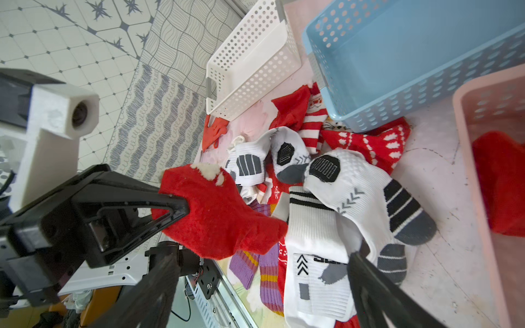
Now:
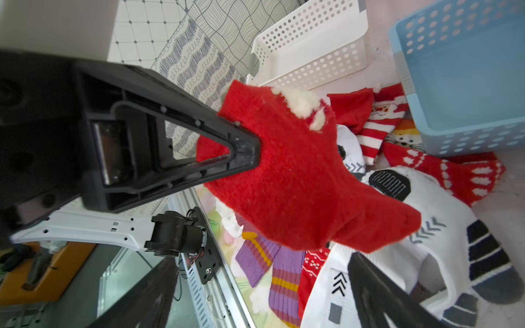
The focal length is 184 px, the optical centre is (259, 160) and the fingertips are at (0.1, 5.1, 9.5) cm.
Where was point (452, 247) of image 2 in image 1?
[370, 209]
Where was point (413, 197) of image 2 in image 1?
[341, 174]
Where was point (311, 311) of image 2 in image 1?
[289, 295]
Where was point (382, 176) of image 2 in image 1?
[319, 162]
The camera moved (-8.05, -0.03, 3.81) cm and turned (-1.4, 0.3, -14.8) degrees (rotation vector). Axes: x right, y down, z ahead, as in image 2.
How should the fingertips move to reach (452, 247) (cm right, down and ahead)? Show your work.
Match in image 1: (370, 209)
Lens distortion: small
With the camera's turn undone = (370, 209) rotated by (1.4, -0.3, 14.8) degrees = (352, 230)
Parallax in x = 352 − 452 = -100 px
Pixels from centre = 352 − 259 = 93 px
Depth = (focal length × move right − pixels from centre × move ahead) / parallax = (184 × (-8.05) − 93 × 3.81) / (-100) = (-1481.2 − 354.33) / (-100) = -1835.53 / (-100) = 18.4 cm
Right of the camera ≈ 19.3 cm
Down from the camera ≈ 8.1 cm
From the fingertips = (right, down, depth) − fingertips = (19.3, 8.1, 18.4) − (0.1, 5.1, 9.5) = (19.2, 3.0, 8.9) cm
Between the fingers? no
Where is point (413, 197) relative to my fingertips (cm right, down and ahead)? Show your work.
Match in image 1: (341, 174)
Lens distortion: small
With the camera's turn undone = (341, 174) rotated by (1.4, -0.3, 14.8) degrees = (334, 190)
Parallax in x = 334 − 413 = -79 px
Pixels from centre = 334 − 259 = 75 px
Depth = (focal length × move right − pixels from centre × move ahead) / parallax = (184 × (-8.05) − 75 × 3.81) / (-79) = (-1481.2 − 285.75) / (-79) = -1766.95 / (-79) = 22.4 cm
Right of the camera ≈ 18.7 cm
Down from the camera ≈ 4.2 cm
From the fingertips = (right, down, depth) − fingertips = (18.7, 4.2, 22.4) − (0.1, 5.1, 9.5) = (18.6, -0.9, 12.9) cm
Between the fingers? no
